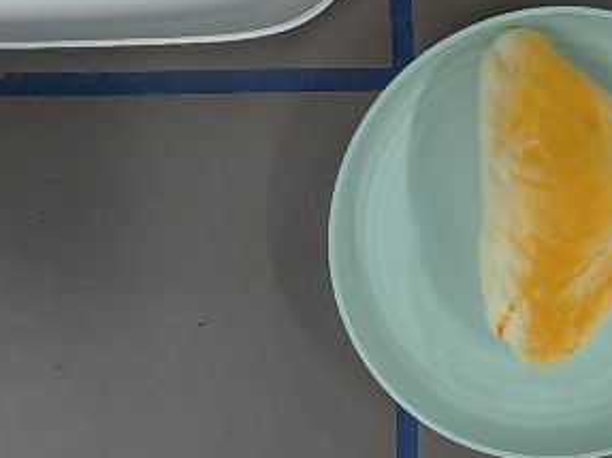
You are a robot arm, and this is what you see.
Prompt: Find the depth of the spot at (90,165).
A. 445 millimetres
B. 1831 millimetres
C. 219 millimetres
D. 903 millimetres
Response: A

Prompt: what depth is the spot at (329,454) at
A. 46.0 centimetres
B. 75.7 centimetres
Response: A

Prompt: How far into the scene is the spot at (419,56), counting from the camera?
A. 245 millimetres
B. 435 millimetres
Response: B

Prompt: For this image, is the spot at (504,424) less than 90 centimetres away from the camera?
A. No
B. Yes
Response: B

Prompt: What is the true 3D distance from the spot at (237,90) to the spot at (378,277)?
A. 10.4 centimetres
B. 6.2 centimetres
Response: A

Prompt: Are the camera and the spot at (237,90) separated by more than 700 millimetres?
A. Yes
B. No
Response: B

